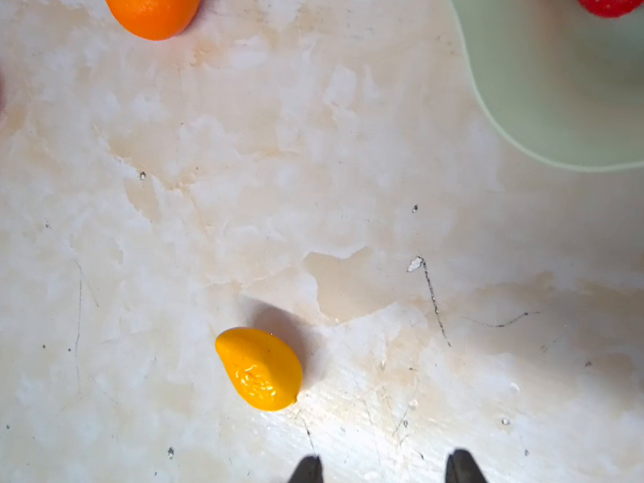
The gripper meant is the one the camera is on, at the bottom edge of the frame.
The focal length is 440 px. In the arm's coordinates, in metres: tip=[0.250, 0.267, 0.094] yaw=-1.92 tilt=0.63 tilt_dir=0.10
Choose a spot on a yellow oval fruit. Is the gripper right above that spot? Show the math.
Yellow oval fruit: pixel (259, 370)
Where the gripper would land: (442, 382)
Gap right in the image ≈ -0.067 m
Gap up in the image ≈ 0.006 m
Image right, in the arm's axes = (cos(yaw), sin(yaw)) = (cos(-1.92), sin(-1.92)) = (-0.342, -0.940)
Image up, in the arm's axes = (-sin(yaw), cos(yaw)) = (0.940, -0.342)
Move = gap right × image right + gap up × image up = -0.067 × (-0.342, -0.940) + 0.006 × (0.940, -0.342) = (0.029, 0.061) m
Goal = tip + move = (0.250, 0.267) + (0.029, 0.061) = (0.279, 0.328) m
Distance to move = √(0.029² + 0.061²) = 0.068 m
Lined up (within 0.02 m)? 0.068 ≥ 0.02, so no
